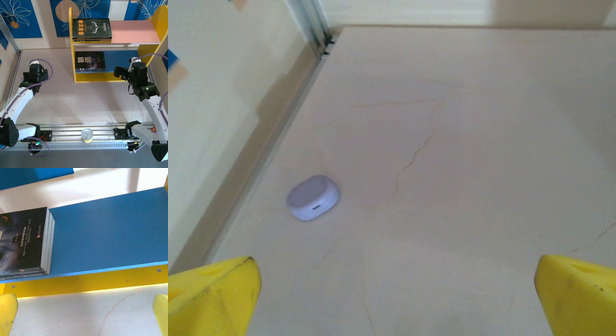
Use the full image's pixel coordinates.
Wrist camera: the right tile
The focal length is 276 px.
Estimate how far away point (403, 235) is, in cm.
29.6
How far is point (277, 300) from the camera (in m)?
0.285
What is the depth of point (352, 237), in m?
0.305
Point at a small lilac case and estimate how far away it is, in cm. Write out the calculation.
Location: (313, 197)
Opposite edges: (290, 212), (334, 183)
Span in the image = sqrt((334 - 290)^2 + (212 - 183)^2) = 53 px
Real span ≈ 5.8 cm
Distance = focal length * real span / span in the image = 276 * 5.8 / 53 = 30.2 cm
